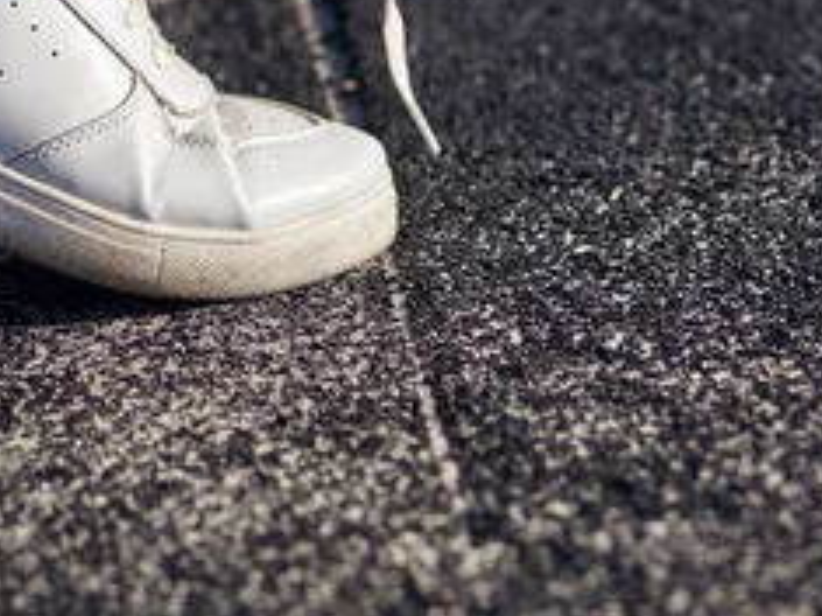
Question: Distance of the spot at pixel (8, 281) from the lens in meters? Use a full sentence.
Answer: In camera coordinates, the spot at pixel (8, 281) has a depth of 1.36 m.

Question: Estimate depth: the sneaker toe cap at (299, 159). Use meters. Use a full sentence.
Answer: The sneaker toe cap at (299, 159) has a depth from the camera of 1.33 m.

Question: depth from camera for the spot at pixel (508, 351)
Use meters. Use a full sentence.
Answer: The spot at pixel (508, 351) lies at roughly 1.29 m from the camera.

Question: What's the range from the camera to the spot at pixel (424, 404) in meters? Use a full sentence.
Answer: The spot at pixel (424, 404) is at a depth of 1.25 m.

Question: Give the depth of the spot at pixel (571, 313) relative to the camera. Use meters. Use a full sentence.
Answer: The spot at pixel (571, 313) is at a depth of 1.31 m.

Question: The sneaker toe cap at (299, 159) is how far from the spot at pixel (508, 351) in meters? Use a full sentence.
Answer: The spot at pixel (508, 351) and the sneaker toe cap at (299, 159) sit about 0.09 m from each other.

